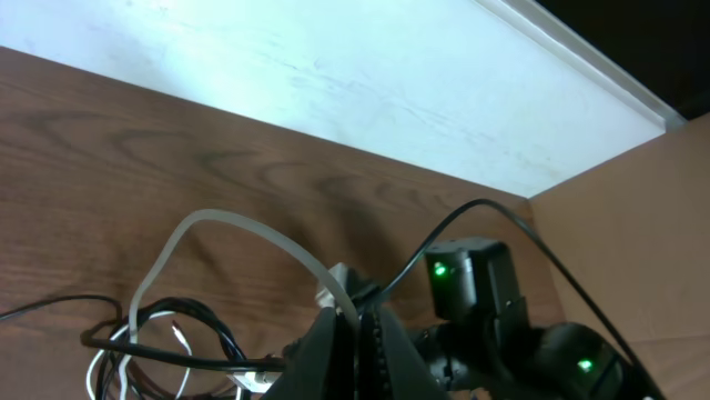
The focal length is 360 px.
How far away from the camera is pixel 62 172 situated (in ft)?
1.435

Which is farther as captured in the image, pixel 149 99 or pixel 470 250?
pixel 149 99

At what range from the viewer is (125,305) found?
1.375 ft

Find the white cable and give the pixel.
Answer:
(242, 221)

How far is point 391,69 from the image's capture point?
0.559 m

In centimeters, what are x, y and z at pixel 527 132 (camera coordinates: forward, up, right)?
(75.2, 14.1, 35.6)

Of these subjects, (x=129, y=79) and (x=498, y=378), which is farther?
(x=129, y=79)

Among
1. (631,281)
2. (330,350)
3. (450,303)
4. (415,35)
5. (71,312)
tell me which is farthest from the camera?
(631,281)

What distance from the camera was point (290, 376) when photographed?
61 mm

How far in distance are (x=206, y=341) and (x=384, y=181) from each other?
0.442 meters

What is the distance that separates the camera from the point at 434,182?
2.757 feet

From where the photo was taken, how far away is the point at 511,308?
279mm

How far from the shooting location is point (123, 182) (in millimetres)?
471

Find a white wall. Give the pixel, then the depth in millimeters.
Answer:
[366, 89], 591 millimeters

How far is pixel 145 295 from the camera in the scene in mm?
433

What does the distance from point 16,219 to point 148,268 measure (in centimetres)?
14.3

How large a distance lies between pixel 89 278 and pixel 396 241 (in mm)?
481

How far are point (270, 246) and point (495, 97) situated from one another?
1.523 ft

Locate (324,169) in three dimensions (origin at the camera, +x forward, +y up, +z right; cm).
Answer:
(67.3, 5.7, -6.2)
